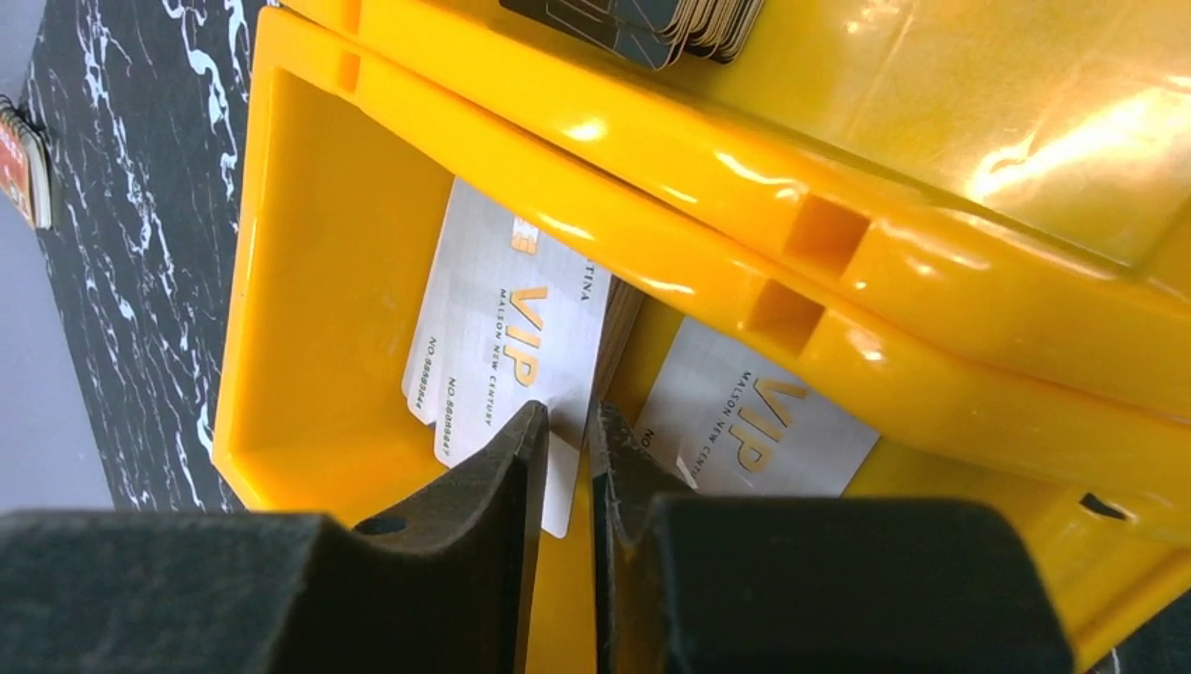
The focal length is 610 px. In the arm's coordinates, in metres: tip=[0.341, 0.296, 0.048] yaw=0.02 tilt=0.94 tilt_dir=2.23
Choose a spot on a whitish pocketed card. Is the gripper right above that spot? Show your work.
Whitish pocketed card: at (527, 301)
Where the gripper would land: (565, 414)
Error right in the image ≈ -0.010 m
Error up in the image ≈ 0.027 m
Image right, in the arm's axes = (cos(yaw), sin(yaw)) = (cos(0.02), sin(0.02)) = (1.000, 0.020)
Image up, in the arm's axes = (-sin(yaw), cos(yaw)) = (-0.020, 1.000)
Move = error right × image right + error up × image up = -0.010 × (1.000, 0.020) + 0.027 × (-0.020, 1.000) = (-0.011, 0.027) m
New position = tip + move = (0.341, 0.296) + (-0.011, 0.027) = (0.330, 0.323) m
Length of the move = √((-0.011)² + 0.027²) = 0.029 m
Lined up (within 0.02 m)? 0.029 ≥ 0.02, so no
